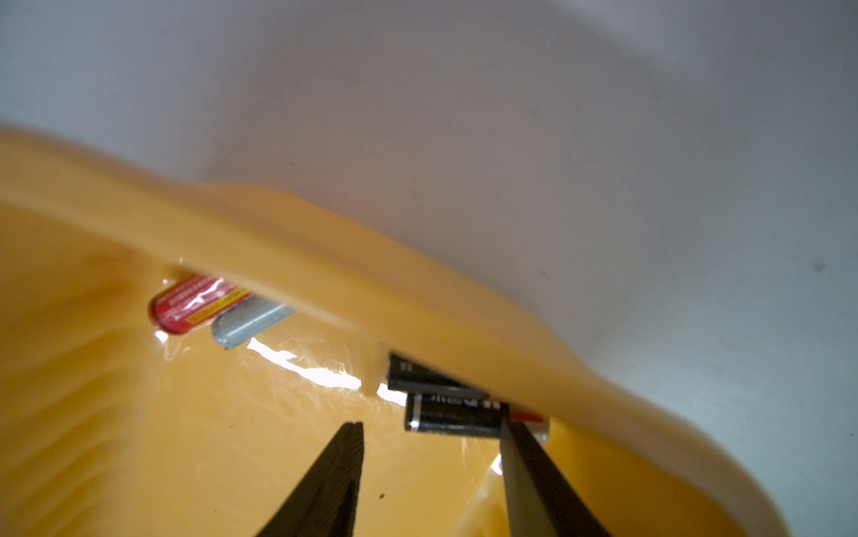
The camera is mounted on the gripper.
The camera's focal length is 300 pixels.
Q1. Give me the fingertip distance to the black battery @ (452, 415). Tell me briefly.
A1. The gap between the jaw tips and the black battery @ (452, 415) is about 1.1 cm.

